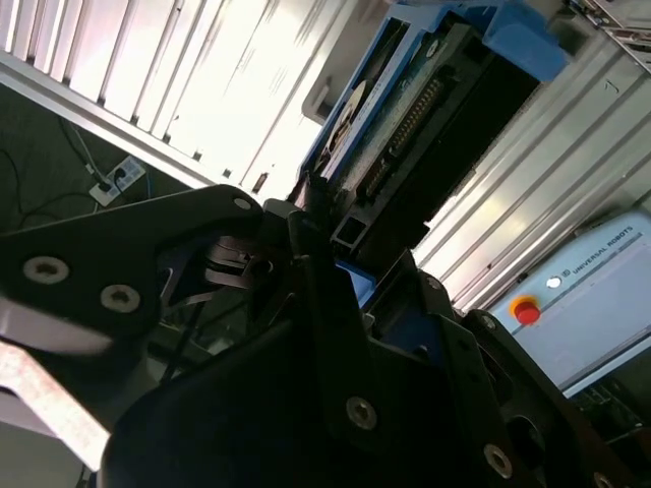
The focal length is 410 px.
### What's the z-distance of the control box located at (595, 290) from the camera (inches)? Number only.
20.3

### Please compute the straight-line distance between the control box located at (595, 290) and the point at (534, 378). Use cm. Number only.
51.1

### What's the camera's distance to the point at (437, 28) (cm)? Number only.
12.1

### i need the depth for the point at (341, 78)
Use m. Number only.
0.425

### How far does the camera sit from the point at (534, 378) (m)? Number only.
0.101

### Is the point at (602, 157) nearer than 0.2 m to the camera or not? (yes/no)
no

